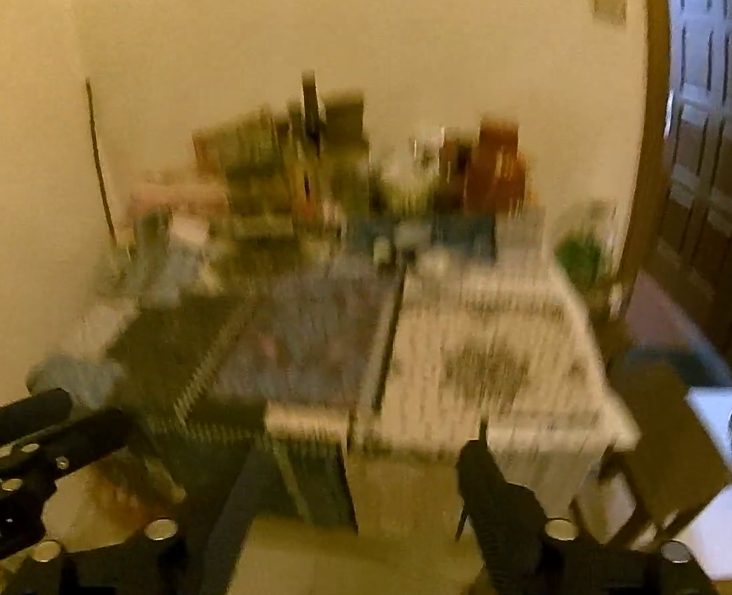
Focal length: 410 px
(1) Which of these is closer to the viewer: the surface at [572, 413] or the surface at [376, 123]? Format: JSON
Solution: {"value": "surface at [572, 413]"}
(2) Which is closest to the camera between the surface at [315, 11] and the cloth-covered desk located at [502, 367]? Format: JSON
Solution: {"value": "cloth-covered desk located at [502, 367]"}
